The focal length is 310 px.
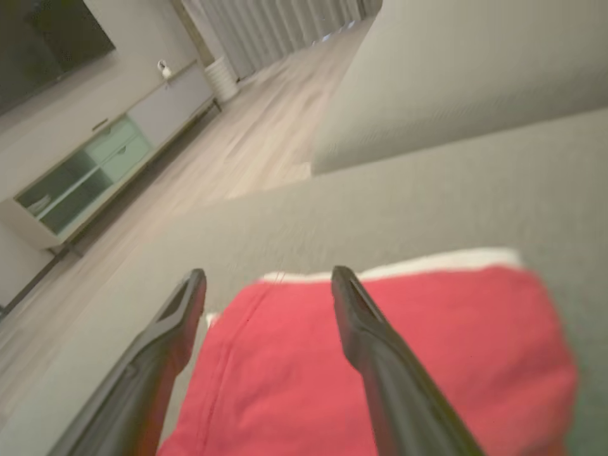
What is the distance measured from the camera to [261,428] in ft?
0.436

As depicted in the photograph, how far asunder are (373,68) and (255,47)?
3573 millimetres

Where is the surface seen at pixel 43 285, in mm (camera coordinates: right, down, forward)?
(-1613, 349, 1712)

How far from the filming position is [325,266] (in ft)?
0.850

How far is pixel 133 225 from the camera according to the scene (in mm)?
1773

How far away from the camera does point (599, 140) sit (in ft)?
0.824

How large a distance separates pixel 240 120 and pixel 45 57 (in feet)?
4.476

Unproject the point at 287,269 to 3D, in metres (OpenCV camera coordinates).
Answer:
(-0.015, 0.037, 0.278)

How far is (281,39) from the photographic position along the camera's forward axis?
11.683ft

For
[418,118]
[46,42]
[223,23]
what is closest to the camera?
[418,118]

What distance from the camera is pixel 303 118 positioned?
179.8cm

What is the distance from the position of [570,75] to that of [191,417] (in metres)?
0.527

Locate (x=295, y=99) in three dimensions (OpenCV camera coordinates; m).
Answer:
(-0.064, -0.855, 2.156)

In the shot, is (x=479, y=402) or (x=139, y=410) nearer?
(x=139, y=410)

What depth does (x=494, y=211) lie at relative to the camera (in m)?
0.233

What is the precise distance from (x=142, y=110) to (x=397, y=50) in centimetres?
217.5

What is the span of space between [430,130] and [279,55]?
3.714 meters

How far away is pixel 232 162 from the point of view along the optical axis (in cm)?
179.4

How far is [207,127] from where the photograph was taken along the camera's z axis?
280.9 centimetres

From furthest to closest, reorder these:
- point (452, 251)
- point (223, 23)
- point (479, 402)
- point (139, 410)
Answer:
point (223, 23) > point (452, 251) > point (479, 402) > point (139, 410)

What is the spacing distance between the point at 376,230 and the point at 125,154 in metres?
2.329

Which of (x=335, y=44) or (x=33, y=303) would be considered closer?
(x=33, y=303)

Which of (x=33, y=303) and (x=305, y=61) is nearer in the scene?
(x=33, y=303)
